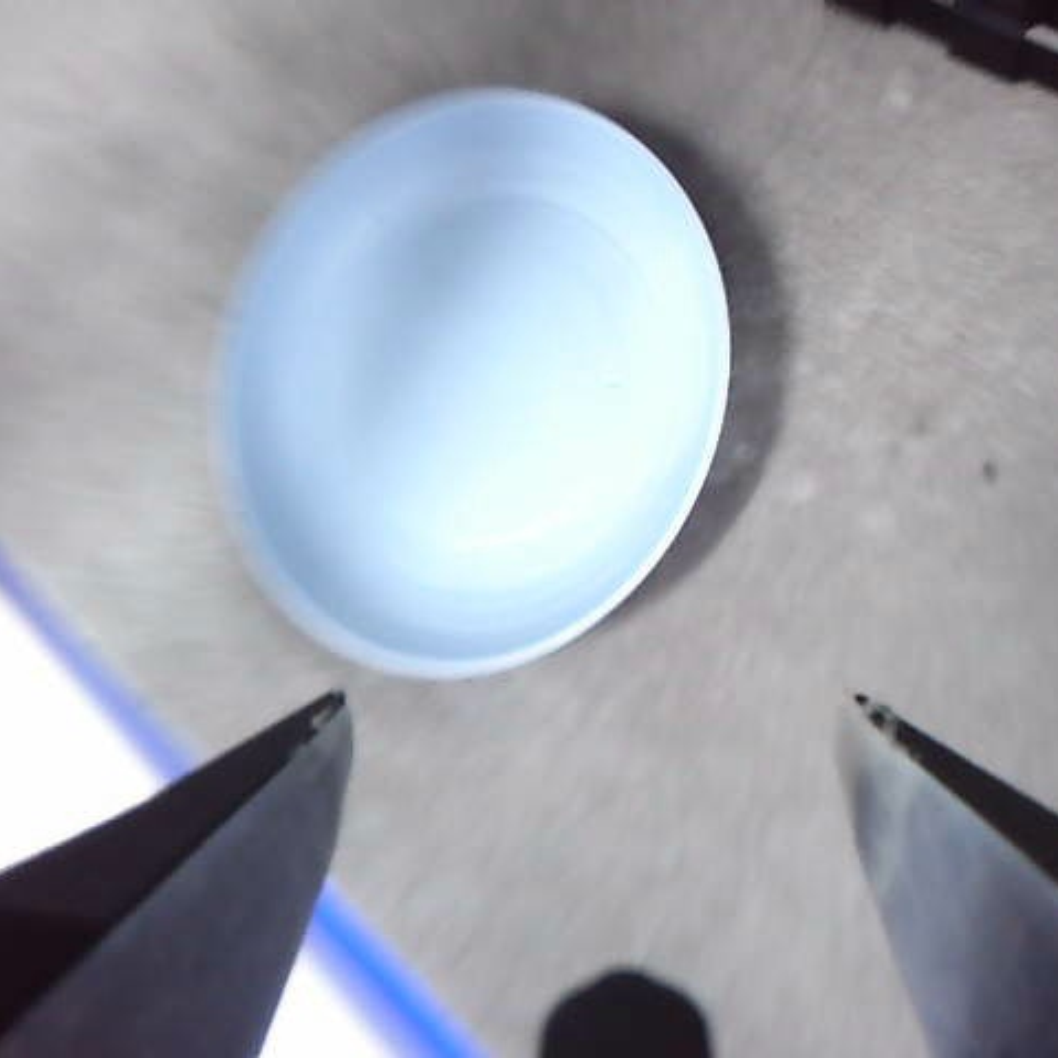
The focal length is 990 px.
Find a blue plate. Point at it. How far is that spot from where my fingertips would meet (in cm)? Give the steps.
Where the fingertips would meet: at (612, 717), depth ≈ 13.4 cm
Blue plate: at (472, 378), depth ≈ 36.2 cm
Forward = object depth - fingertip depth = 36.2 - 13.4 = 22.8 cm
Right of the fingertips ≈ -5.1 cm
Down from the fingertips ≈ -8.0 cm
Straight-line distance = √(forward² + right² + down²) = √(22.8² + (-5.1)² + (-8.0)²) = 24.7 cm
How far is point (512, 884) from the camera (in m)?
0.34
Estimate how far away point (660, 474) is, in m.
0.33
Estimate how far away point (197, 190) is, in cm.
42.2
